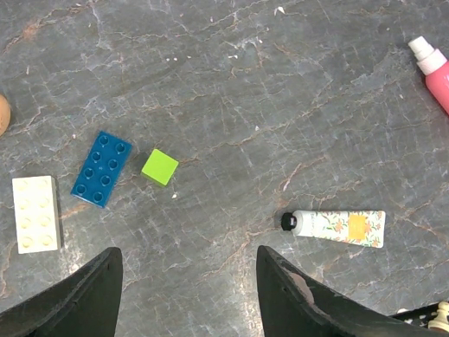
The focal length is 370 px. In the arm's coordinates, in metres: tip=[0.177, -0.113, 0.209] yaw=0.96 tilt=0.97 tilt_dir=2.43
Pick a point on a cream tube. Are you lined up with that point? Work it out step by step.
Cream tube: at (353, 227)
Spot straight below the gripper: (156, 246)
Offset right in the image ≈ 0.193 m
Offset up in the image ≈ 0.018 m
Image right, in the arm's axes = (cos(yaw), sin(yaw)) = (cos(0.96), sin(0.96)) = (0.574, 0.819)
Image up, in the arm's axes = (-sin(yaw), cos(yaw)) = (-0.819, 0.574)
Move = offset right × image right + offset up × image up = 0.193 × (0.574, 0.819) + 0.018 × (-0.819, 0.574) = (0.096, 0.168) m
New position = tip + move = (0.177, -0.113) + (0.096, 0.168) = (0.273, 0.055) m
Distance to move = √(0.096² + 0.168²) = 0.193 m
Lined up (within 0.02 m)? 0.193 ≥ 0.02, so no
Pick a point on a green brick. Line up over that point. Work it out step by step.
Green brick: at (160, 166)
Spot straight below the gripper: (156, 246)
Offset right in the image ≈ 0.001 m
Offset up in the image ≈ 0.070 m
Image right, in the arm's axes = (cos(yaw), sin(yaw)) = (cos(0.96), sin(0.96)) = (0.574, 0.819)
Image up, in the arm's axes = (-sin(yaw), cos(yaw)) = (-0.819, 0.574)
Move = offset right × image right + offset up × image up = 0.001 × (0.574, 0.819) + 0.070 × (-0.819, 0.574) = (-0.057, 0.041) m
New position = tip + move = (0.177, -0.113) + (-0.057, 0.041) = (0.120, -0.072) m
Distance to move = √((-0.057)² + 0.041²) = 0.070 m
Lined up before moving (within 0.02 m)? 0.070 ≥ 0.02, so no
